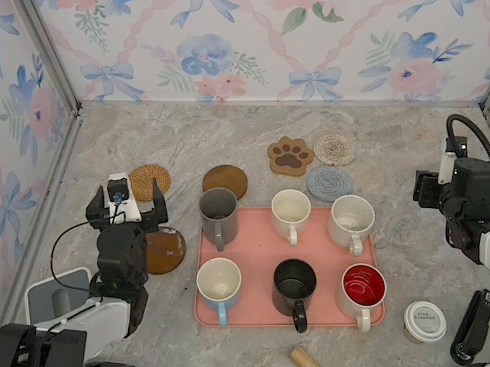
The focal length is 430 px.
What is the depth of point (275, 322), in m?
0.85
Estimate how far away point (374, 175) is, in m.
1.08
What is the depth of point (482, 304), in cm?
84.1
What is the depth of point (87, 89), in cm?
122.8
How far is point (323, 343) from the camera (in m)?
0.83
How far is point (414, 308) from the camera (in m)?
0.80
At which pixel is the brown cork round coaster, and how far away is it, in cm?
(222, 177), 106.5 cm
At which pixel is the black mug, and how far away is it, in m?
(295, 280), 0.888 m
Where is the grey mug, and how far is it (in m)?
(220, 205), 0.895 m
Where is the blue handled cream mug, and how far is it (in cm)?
(219, 283), 89.3 cm
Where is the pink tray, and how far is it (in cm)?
(258, 246), 94.9 cm
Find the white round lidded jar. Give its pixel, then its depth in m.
(425, 321), 0.792 m
